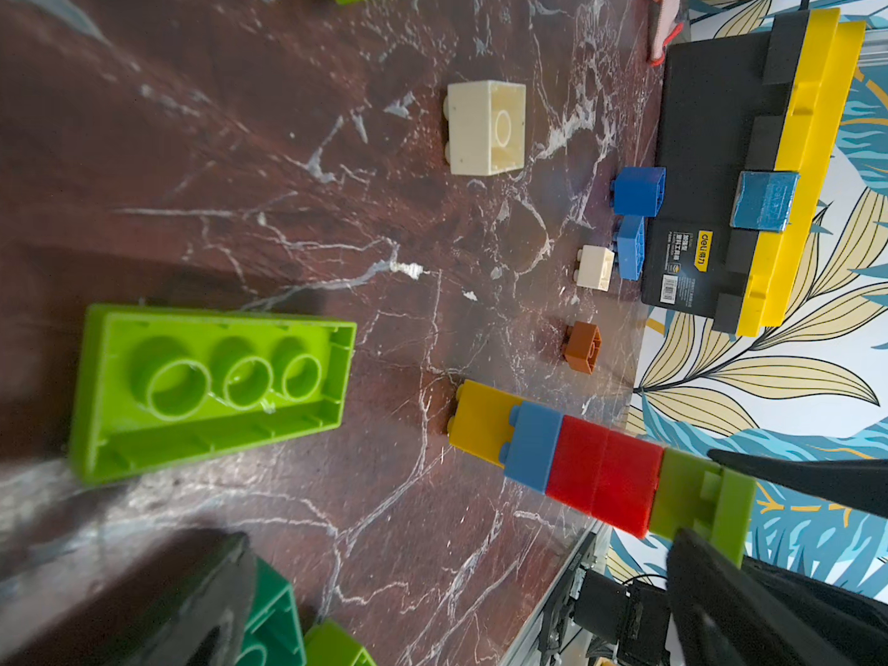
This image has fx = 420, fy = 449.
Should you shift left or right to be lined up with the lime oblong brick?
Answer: Left.
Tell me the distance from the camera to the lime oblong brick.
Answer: 101 millimetres.
